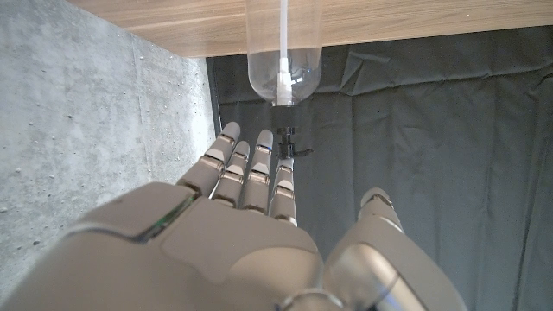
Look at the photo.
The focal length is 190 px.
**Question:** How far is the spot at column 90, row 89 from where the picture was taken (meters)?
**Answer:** ~0.33 meters

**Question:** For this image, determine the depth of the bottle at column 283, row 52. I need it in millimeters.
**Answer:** ~163 millimeters

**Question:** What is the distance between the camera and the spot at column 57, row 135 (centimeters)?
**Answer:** ~28 centimeters

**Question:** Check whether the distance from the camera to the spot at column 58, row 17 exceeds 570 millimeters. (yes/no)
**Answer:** no

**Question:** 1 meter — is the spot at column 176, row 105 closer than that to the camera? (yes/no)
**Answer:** yes

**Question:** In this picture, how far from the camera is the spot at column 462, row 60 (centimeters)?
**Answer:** ~48 centimeters

